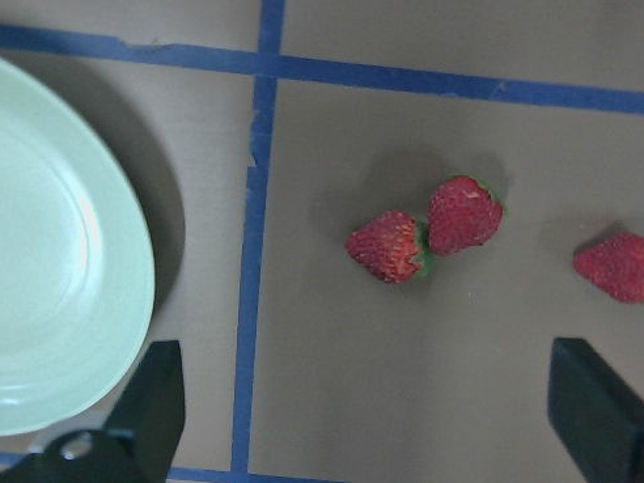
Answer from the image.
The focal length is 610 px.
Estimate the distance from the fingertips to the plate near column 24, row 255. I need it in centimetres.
Around 20.0 centimetres, I'd say.
